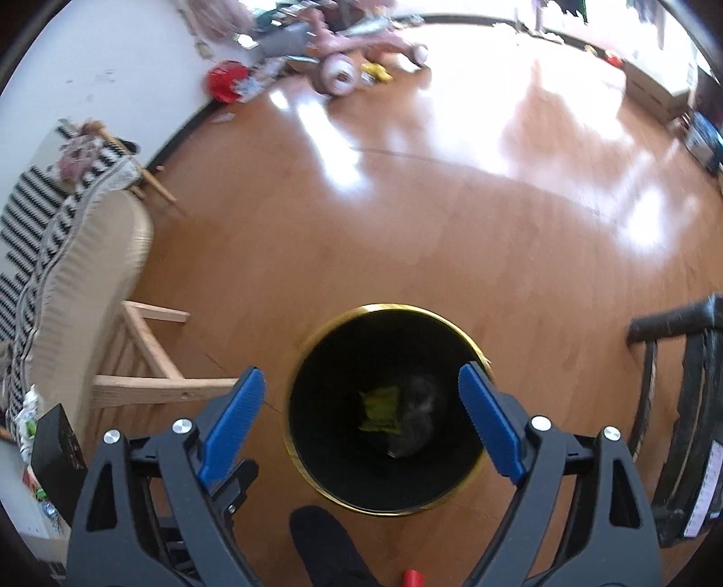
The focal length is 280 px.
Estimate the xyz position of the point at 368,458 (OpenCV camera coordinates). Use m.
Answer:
(0.008, 0.270, 0.408)

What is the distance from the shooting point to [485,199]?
2.134 feet

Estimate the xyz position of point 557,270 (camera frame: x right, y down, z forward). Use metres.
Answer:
(0.451, -0.059, 0.527)

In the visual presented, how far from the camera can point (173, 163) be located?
4.468ft

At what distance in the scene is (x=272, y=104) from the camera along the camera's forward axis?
1.259 meters

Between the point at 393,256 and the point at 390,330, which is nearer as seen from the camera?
the point at 390,330

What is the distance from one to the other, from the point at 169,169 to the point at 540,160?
78.35 inches

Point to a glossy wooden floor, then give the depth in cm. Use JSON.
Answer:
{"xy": [406, 235], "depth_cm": 66.1}

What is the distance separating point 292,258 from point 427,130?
2.086 ft

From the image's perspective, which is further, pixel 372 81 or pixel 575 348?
pixel 372 81

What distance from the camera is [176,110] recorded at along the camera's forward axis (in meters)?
1.319

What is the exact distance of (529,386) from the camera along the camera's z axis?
45.4 centimetres

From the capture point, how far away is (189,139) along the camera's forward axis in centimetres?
147.0

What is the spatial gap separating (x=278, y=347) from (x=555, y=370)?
614 mm

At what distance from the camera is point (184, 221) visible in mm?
976

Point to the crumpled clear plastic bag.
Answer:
[417,420]

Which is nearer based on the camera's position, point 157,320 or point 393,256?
point 393,256

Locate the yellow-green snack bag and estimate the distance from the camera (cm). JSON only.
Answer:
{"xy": [379, 408], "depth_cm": 46.0}

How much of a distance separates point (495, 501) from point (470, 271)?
496mm

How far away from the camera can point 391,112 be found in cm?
91.6
